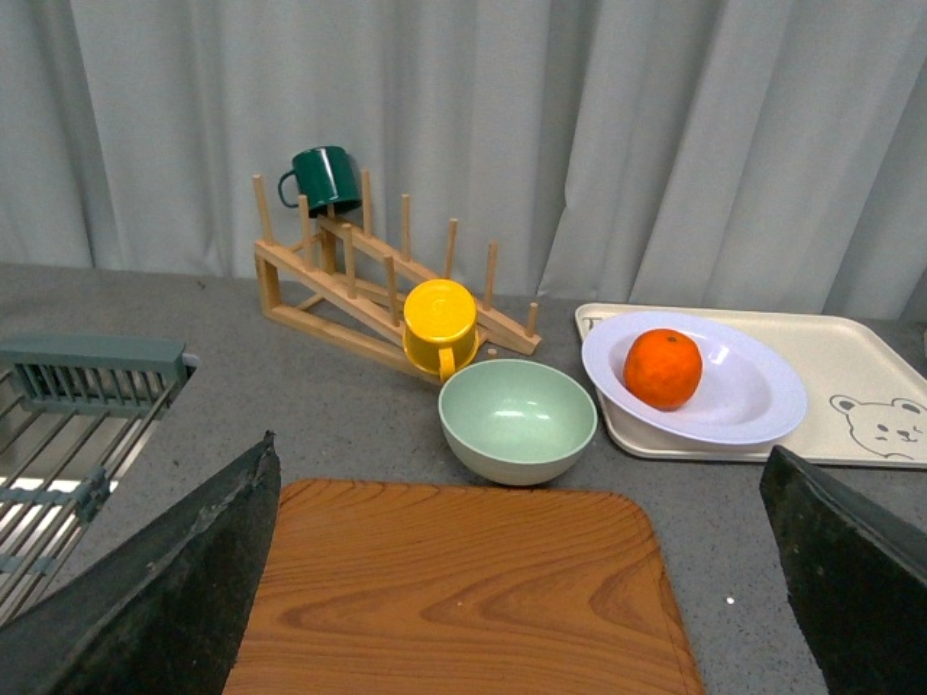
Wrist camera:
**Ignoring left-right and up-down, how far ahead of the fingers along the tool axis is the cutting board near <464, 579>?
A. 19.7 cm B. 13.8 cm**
A

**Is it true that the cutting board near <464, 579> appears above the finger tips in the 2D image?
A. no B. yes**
A

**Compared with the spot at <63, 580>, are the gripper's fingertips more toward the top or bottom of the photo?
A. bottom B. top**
B

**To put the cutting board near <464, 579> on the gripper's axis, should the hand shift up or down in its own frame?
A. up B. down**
B

